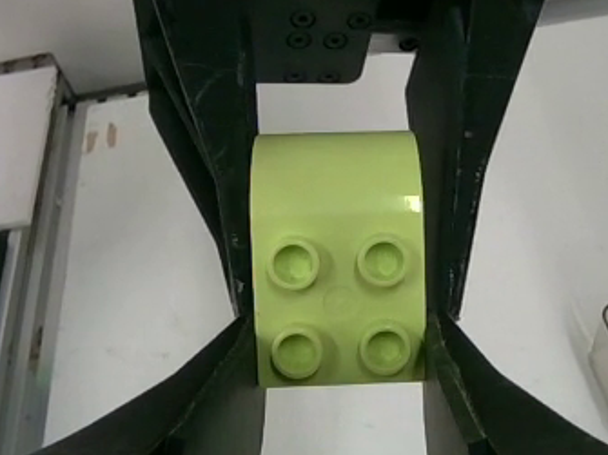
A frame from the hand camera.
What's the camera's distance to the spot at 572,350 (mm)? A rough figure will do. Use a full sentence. In camera coordinates, the spot at 572,350 has a depth of 455mm.
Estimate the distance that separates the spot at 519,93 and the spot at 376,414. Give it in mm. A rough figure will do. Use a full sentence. The 3D distance between the spot at 519,93 and the spot at 376,414 comes to 307mm.
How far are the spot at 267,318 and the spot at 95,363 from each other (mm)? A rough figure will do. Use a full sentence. The spot at 95,363 lies at a distance from the spot at 267,318 of about 412mm.
